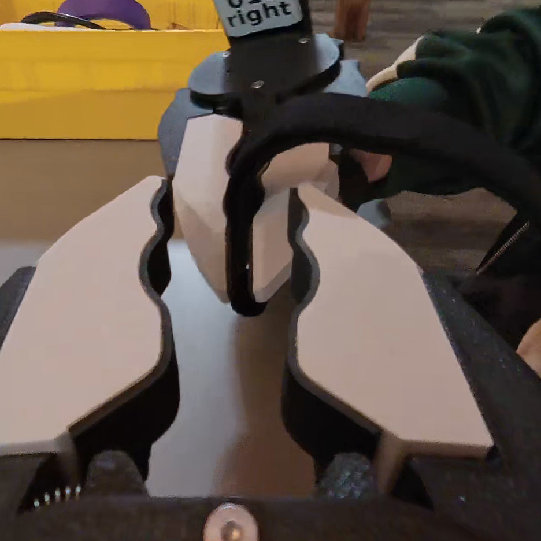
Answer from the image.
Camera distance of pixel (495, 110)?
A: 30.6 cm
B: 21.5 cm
A
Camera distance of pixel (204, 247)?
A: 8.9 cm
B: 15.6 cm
B
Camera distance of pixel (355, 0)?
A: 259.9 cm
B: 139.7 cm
A
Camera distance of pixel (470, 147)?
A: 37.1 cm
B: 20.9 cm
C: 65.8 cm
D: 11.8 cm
D
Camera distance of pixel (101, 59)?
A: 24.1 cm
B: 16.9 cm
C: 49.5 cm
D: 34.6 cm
D
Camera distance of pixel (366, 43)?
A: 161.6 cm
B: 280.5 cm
B
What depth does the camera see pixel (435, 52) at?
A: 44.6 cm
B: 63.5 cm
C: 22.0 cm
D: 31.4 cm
D
